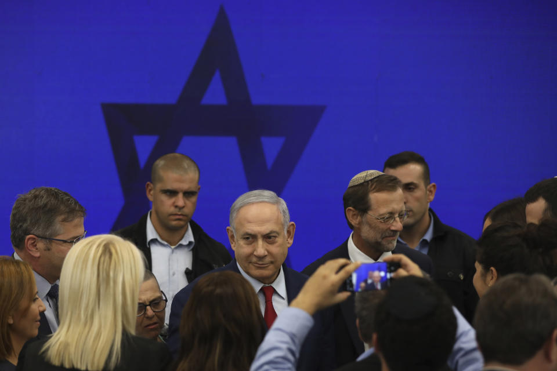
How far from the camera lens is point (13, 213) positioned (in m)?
6.25

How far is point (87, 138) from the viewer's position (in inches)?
385

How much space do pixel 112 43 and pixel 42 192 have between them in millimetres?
3708

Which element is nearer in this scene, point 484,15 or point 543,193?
point 543,193

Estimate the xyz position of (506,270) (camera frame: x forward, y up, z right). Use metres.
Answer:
(5.06, -0.34, 0.90)

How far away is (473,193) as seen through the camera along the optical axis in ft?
32.7

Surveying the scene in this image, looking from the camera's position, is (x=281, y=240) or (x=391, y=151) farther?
(x=391, y=151)

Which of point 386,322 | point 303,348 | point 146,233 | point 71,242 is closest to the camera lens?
point 386,322

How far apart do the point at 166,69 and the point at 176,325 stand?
493cm

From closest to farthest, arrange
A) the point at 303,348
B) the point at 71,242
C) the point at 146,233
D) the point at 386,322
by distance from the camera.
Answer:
the point at 386,322, the point at 303,348, the point at 71,242, the point at 146,233

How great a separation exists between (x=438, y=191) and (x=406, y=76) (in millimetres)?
924

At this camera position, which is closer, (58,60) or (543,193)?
(543,193)

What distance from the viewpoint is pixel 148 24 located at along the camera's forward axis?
978 centimetres

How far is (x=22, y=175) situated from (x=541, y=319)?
6934 mm

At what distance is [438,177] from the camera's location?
32.6ft

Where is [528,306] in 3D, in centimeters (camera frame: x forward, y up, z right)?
(327, -31, 64)

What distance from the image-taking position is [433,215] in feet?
28.0

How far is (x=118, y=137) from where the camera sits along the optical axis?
9781 millimetres

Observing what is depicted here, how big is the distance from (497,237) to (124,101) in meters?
5.10

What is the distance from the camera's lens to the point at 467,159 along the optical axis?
9937 millimetres

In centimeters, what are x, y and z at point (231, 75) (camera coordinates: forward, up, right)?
(979, 85, -36)

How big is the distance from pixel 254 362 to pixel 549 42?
22.9 ft

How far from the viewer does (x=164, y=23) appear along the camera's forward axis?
978 centimetres
